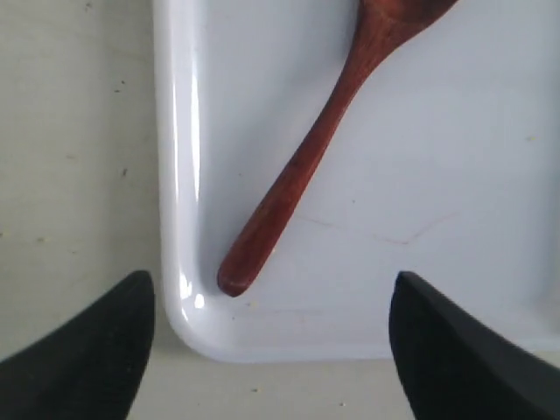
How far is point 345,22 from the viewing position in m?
0.183

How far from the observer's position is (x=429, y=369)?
0.317 feet

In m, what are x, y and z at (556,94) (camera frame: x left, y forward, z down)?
(-0.125, 0.196, -0.044)

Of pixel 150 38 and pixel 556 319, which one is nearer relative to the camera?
pixel 150 38

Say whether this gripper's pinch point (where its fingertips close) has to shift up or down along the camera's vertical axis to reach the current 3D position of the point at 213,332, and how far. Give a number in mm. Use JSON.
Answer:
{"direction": "down", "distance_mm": 29}

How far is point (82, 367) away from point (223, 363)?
126mm

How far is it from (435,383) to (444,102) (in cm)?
13.1

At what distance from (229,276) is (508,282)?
128mm

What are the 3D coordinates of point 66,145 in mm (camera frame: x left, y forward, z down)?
(86, 176, -19)

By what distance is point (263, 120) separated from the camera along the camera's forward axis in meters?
0.183

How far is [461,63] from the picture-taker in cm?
18.9

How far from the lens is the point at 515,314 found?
0.664 ft

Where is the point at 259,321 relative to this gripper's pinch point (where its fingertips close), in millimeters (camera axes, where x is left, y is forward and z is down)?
(8, 69, 25)

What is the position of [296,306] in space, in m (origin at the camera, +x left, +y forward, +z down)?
(-0.008, 0.191, 0.051)

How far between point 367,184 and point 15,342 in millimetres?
163

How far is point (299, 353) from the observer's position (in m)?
0.191

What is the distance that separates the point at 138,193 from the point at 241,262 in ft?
0.171

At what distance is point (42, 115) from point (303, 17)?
113 millimetres

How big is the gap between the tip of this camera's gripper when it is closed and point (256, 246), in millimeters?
65

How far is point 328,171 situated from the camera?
187 mm

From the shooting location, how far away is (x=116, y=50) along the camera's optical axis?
0.175 meters

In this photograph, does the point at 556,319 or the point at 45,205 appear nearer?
the point at 45,205

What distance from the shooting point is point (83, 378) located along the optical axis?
0.076 metres

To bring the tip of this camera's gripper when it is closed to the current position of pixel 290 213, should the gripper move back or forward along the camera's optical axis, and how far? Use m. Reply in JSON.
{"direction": "forward", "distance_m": 0.065}
